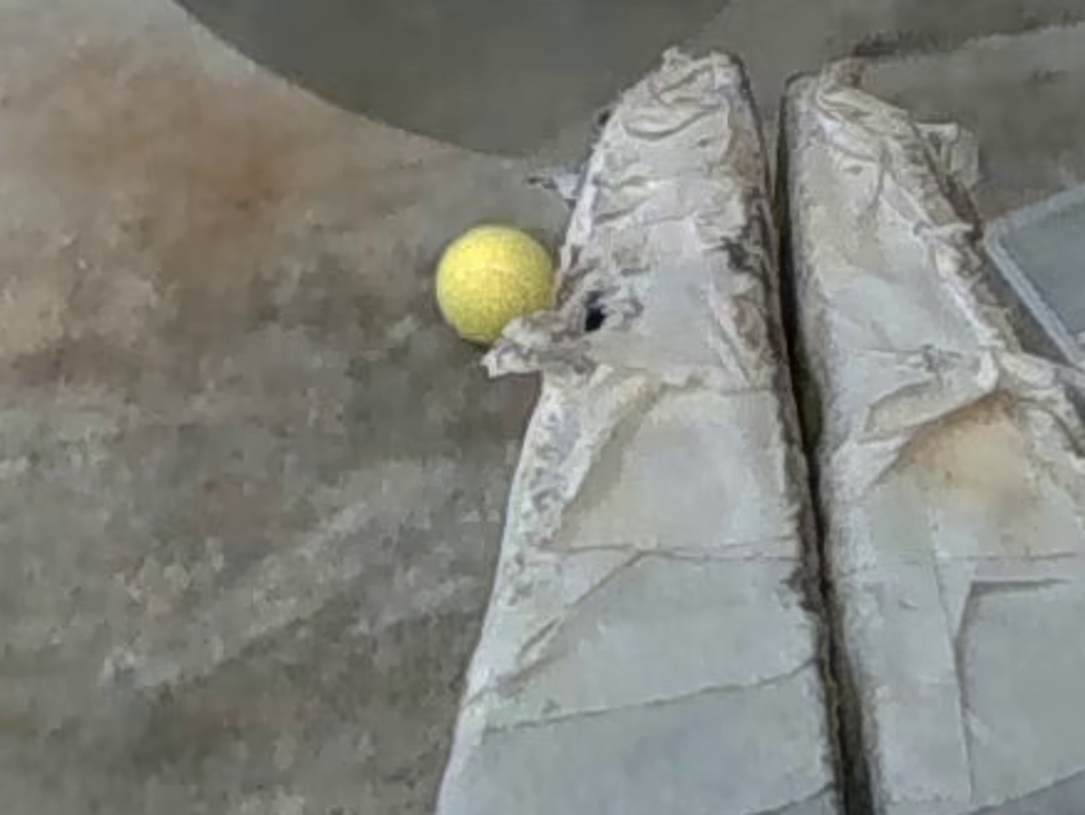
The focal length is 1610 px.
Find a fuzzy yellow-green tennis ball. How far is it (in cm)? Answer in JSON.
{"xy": [492, 274], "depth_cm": 88.3}
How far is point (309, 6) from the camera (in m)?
1.11
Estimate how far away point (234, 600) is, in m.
0.83
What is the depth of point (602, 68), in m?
1.04
